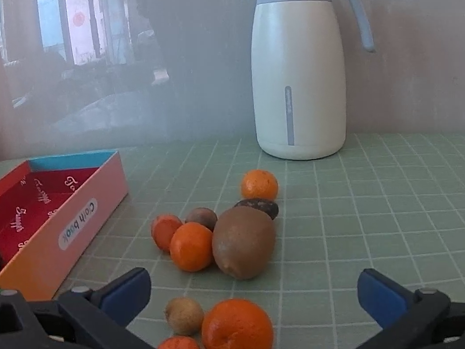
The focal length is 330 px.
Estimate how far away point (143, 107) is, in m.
0.54
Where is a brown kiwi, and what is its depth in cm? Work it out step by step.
Pixel: (245, 233)
Endpoints: (232, 276), (253, 208)
Span in the image = √((253 - 232)² + (276 - 208)²) = 71 px
Actual span ≈ 5.3 cm
Depth = focal length · actual span / span in the image = 330 · 5.3 / 71 = 24.6 cm
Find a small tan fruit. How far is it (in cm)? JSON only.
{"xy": [184, 313], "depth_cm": 19.2}
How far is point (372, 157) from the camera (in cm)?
41.5
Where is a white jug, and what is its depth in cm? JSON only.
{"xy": [297, 45], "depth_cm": 36.0}
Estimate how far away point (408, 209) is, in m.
0.30
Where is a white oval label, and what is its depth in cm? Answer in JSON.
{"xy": [73, 229], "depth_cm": 26.9}
